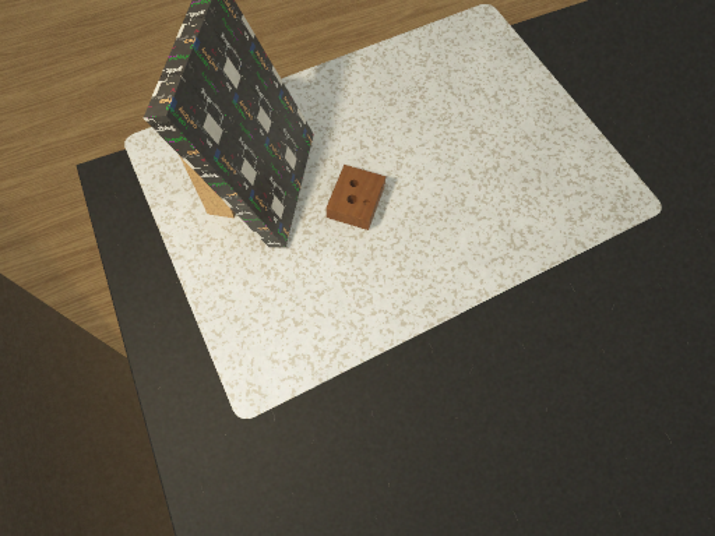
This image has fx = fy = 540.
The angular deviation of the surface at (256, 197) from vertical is 19°.
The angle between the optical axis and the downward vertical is 24°.
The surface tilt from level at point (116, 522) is 90°.
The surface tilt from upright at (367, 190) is 90°.
